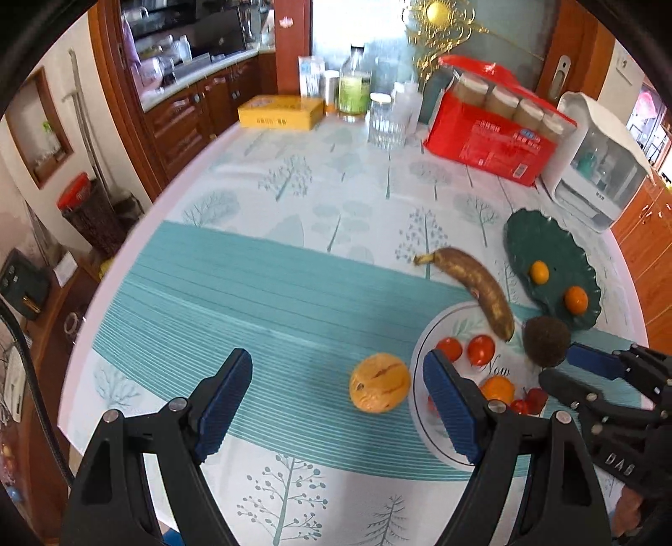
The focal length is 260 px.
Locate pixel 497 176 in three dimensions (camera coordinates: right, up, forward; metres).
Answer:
(0.367, 0.243, 0.459)

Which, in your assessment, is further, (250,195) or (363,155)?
(363,155)

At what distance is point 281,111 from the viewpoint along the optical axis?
461 millimetres

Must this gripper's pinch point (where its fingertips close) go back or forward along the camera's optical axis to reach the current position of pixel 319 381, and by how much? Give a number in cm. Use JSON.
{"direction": "forward", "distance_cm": 11.0}

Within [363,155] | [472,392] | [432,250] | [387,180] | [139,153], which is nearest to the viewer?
[472,392]

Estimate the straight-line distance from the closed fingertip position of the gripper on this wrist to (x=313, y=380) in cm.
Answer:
12.7

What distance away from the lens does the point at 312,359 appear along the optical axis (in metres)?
0.251

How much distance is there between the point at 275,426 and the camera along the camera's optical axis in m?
0.215

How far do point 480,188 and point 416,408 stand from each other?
1.380ft

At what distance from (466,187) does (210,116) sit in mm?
1605

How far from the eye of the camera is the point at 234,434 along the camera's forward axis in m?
0.206

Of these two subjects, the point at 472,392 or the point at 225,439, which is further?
the point at 225,439

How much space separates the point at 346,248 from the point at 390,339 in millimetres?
127

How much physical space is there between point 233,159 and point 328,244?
28.7 cm

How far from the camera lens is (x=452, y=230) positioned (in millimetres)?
354

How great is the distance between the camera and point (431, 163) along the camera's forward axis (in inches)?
17.72

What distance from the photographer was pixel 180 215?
13.77 inches

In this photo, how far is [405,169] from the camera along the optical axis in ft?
1.409

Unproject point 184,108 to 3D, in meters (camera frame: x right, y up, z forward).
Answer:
(-0.835, 0.981, 1.003)

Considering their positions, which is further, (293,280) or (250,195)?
(250,195)

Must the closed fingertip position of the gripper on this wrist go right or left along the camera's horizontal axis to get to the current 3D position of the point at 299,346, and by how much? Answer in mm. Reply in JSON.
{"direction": "left", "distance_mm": 35}

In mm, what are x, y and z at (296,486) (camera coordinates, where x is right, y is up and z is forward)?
(-35, -188, 185)

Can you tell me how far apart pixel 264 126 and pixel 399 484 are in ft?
2.217

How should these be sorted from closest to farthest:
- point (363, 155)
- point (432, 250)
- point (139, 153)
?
point (432, 250)
point (363, 155)
point (139, 153)

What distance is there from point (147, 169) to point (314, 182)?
1063mm

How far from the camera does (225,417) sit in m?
0.080

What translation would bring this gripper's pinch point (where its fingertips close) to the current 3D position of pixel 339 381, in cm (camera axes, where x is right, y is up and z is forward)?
(0.5, -6.0, 11.1)
